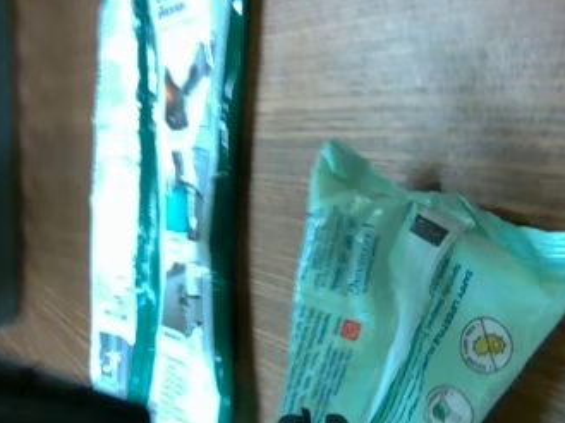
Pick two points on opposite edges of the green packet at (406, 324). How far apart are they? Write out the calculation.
Physical size ≈ 6.3 cm
Edges: (301, 257), (506, 388)
Size in pixels = √((506 - 301)² + (388 - 257)²) = 243 px
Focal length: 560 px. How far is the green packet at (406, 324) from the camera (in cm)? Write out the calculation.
Distance from the camera = focal length · physical size / size in pixels = 560 · 6.3 / 243 = 14.5 cm
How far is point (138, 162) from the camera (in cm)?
28.2
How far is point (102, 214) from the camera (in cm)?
31.3
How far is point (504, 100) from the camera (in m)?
0.152
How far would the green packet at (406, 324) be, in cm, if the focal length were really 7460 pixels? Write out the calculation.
Distance from the camera = focal length · physical size / size in pixels = 7460 · 6.3 / 243 = 193.4 cm
